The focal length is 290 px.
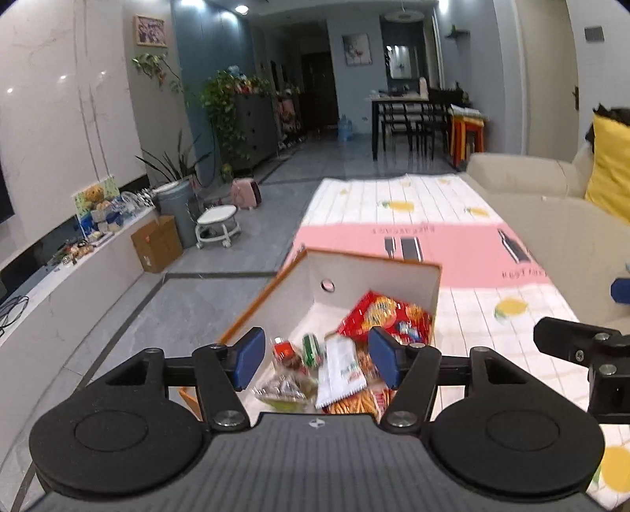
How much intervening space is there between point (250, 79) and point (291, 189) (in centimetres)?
200.4

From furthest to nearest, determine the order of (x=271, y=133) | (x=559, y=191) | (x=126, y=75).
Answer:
(x=271, y=133) → (x=126, y=75) → (x=559, y=191)

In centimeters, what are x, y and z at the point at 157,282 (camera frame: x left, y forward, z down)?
(85.2, 141.2, 10.3)

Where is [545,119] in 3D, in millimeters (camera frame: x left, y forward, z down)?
(-2067, 1804, -1292)

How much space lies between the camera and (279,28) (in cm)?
392.0

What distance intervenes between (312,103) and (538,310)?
566.2 centimetres

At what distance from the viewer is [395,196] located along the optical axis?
0.930 m

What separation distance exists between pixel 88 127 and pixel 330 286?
178.8 cm

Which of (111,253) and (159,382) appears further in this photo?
(111,253)

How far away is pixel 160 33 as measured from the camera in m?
1.632

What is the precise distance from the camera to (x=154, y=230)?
1454 millimetres

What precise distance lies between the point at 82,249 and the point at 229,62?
288.1 cm

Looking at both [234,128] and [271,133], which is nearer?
[234,128]

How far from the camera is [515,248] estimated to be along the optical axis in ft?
1.874

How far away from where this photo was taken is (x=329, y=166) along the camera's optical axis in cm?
311.3

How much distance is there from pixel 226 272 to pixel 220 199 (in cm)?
123.2

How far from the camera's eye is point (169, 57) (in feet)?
6.006

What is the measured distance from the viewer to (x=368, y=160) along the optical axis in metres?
3.198

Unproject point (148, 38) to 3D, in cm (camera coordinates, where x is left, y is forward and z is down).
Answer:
(132.2, 151.3, -177.1)

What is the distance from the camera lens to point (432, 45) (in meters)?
3.454

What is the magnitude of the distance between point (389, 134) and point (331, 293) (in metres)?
4.519

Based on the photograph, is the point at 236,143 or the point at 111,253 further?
the point at 236,143

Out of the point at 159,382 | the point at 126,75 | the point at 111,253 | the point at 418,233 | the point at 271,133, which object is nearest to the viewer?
the point at 159,382
